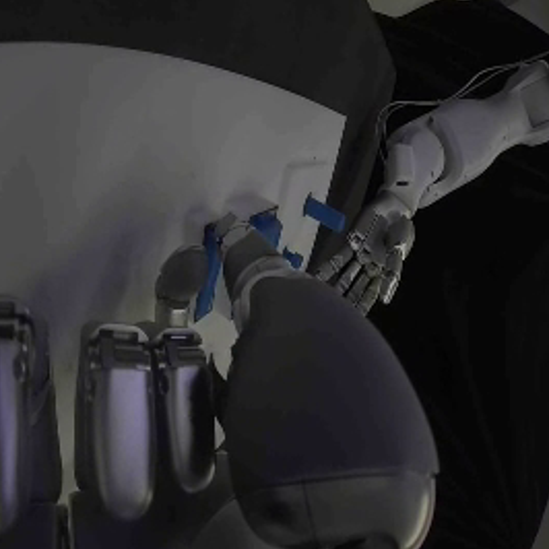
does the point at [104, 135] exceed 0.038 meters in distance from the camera yes
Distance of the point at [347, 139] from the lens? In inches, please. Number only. 16.1
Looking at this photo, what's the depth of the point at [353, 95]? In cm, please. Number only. 36.7
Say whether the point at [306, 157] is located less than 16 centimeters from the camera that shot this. no
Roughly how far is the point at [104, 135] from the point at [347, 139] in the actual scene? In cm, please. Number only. 38.6
